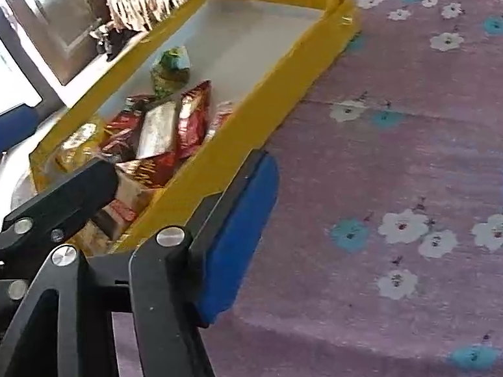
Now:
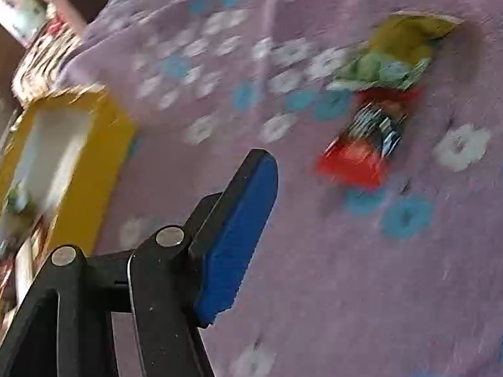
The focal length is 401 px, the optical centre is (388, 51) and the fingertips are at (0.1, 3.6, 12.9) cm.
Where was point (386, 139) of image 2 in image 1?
out of view
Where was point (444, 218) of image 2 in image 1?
out of view
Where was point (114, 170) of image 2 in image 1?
[332, 58]
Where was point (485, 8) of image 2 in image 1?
out of view
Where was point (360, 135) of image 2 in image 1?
out of view
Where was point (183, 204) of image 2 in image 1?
[426, 93]
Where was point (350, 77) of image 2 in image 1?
out of view
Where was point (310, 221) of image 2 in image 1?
out of view
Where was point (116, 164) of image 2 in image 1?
[335, 53]
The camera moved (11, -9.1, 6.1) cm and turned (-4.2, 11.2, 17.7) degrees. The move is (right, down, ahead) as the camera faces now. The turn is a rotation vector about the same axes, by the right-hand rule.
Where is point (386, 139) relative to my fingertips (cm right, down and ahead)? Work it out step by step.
Match in image 1: out of view, so can't triangulate
Depth by eye ≈ 19.4 cm
Right of the camera = (x - centre x) * depth / focal length = (386 - 388) * 19.4 / 401 = -0.1 cm
Down from the camera = (y - centre y) * depth / focal length = (139 - 51) * 19.4 / 401 = 4.3 cm
From the fingertips = (right, down, depth) - fingertips = (-0.1, 4.3, 19.4) - (0.1, 3.6, 12.9) = (-0.2, 0.7, 6.5) cm
If I closed now, would that point be between the fingertips? no
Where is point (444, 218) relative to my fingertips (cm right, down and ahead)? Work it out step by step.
Match in image 1: out of view, so can't triangulate
Depth by eye ≈ 16.6 cm
Right of the camera ≈ 2.5 cm
Down from the camera ≈ 7.4 cm
From the fingertips = (right, down, depth) - fingertips = (2.5, 7.4, 16.6) - (0.1, 3.6, 12.9) = (2.4, 3.8, 3.7) cm
If I closed now, would that point be between the fingertips? no
